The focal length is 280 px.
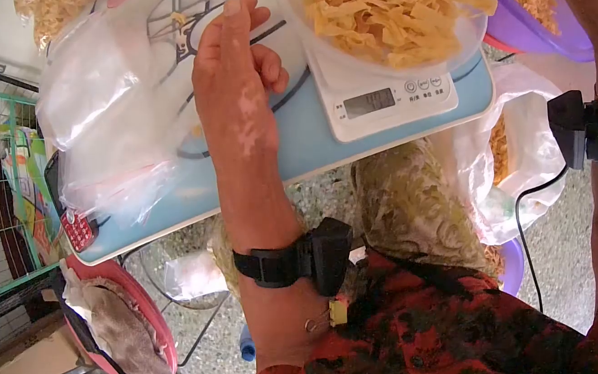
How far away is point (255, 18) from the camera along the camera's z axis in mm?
211

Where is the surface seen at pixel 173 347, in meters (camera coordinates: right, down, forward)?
(-0.240, 0.280, 0.403)

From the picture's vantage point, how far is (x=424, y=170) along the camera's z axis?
12.85 inches

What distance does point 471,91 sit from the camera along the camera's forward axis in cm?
25.4

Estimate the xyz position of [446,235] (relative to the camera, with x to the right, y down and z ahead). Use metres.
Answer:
(0.194, 0.066, 0.330)

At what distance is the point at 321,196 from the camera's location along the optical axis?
798 mm

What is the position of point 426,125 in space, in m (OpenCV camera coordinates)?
(0.127, -0.064, 0.256)

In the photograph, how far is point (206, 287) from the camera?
0.741 metres

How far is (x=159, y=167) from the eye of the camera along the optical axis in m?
0.258

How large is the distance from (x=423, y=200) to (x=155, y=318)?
17.73 inches

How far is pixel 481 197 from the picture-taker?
1.256 feet

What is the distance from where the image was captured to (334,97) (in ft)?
0.787

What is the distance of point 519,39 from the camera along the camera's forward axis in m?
0.256
